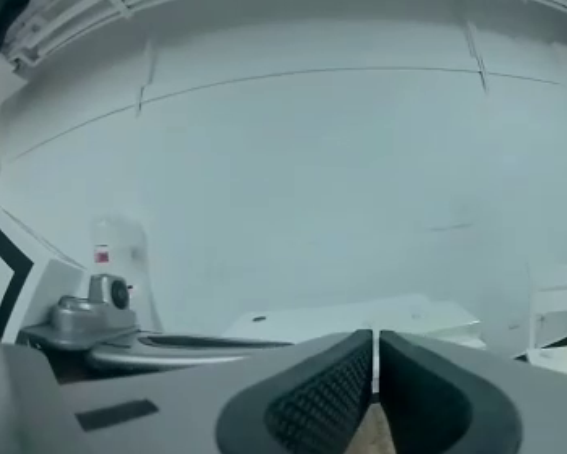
Order the spot at column 195, row 49 and the spot at column 355, row 46 by distance to the camera: which is closest?
a) the spot at column 355, row 46 b) the spot at column 195, row 49

a) the spot at column 355, row 46

Quick check: how far is the spot at column 195, row 49 from the spot at column 423, row 167?
a) 1.9m b) 3.1m

a) 1.9m

What's the z-distance of the spot at column 475, row 125 from the camera?
a) 0.8m b) 1.7m c) 1.2m

c) 1.2m

